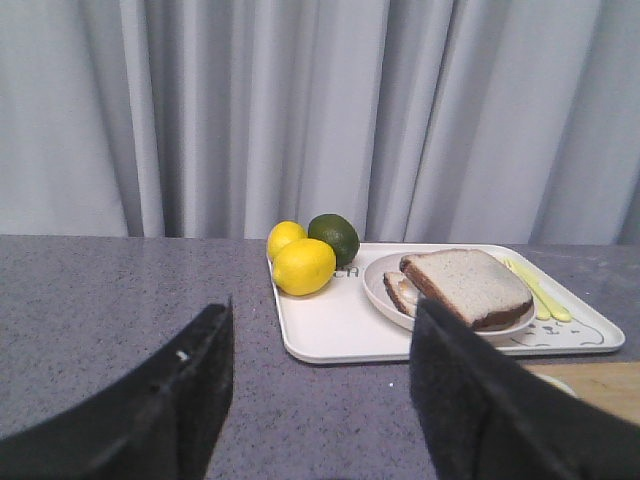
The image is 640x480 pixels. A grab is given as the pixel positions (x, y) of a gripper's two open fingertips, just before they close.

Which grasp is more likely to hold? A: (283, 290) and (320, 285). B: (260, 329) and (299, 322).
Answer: B

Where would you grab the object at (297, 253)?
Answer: [[268, 273], [339, 266]]

